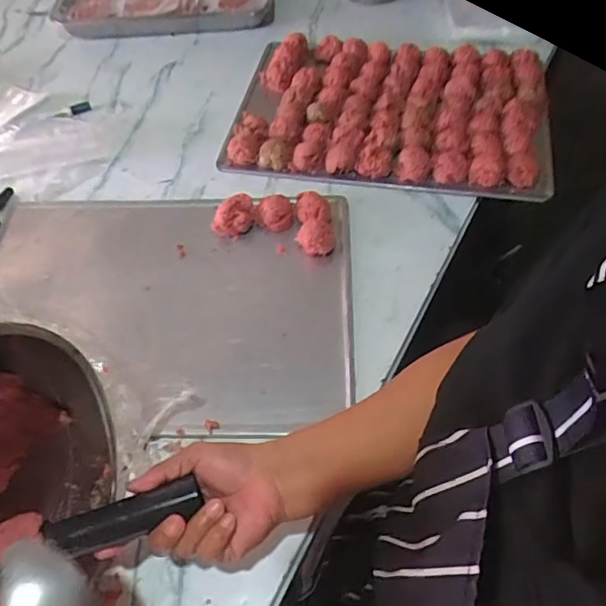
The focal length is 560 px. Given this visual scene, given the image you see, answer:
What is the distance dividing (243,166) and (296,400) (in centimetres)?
36.3

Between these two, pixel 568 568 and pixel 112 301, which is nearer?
pixel 568 568

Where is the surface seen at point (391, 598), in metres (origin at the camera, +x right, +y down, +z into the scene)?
(0.047, 0.156, 0.293)

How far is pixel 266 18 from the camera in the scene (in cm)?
98.3

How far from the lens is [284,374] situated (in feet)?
1.942

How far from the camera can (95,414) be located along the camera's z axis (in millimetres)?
468

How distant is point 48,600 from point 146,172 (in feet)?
1.922

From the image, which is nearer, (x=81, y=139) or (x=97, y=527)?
(x=97, y=527)

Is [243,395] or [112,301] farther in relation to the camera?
[112,301]

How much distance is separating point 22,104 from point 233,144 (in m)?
0.419

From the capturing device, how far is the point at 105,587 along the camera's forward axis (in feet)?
1.546

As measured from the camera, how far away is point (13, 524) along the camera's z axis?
0.401 m

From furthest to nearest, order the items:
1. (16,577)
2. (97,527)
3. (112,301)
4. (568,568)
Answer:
(112,301)
(97,527)
(16,577)
(568,568)

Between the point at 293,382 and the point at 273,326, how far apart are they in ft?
0.239

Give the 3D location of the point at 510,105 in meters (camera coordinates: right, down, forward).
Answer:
(0.297, -0.282, 0.794)

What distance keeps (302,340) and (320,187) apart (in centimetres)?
23.7

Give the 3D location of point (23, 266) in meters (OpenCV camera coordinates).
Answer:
(-0.346, -0.045, 0.688)

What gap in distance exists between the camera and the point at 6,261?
2.258ft

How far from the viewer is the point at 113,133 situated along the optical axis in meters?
0.828

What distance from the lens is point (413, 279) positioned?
2.156 feet

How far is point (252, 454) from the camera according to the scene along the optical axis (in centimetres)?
43.4

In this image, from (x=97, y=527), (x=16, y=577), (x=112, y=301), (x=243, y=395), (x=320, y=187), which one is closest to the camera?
(x=16, y=577)

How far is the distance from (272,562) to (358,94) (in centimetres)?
63.6
